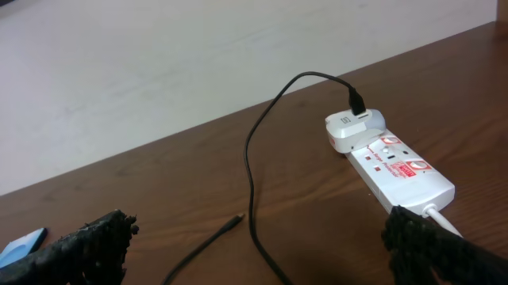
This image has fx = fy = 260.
the white plug near (355, 131) L-R distance from jaws	right 13.1 cm
the white plug near (355, 131) approach depth from the gripper tips	23.5 cm
